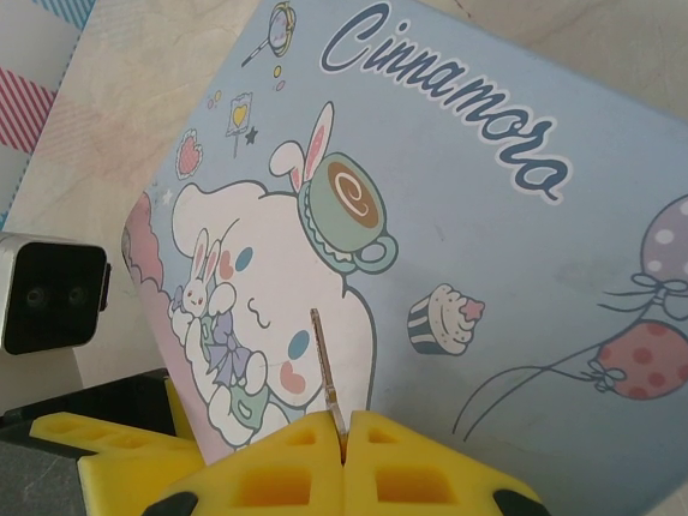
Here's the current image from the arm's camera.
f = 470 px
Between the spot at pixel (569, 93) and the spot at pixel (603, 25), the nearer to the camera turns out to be the spot at pixel (569, 93).
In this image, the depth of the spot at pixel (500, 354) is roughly 98 mm.
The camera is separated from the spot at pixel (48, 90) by 606 mm.
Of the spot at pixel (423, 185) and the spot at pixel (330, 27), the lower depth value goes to the spot at pixel (423, 185).
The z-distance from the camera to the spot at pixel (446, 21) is 119 mm.
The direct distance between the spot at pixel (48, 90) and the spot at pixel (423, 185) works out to 669 mm.
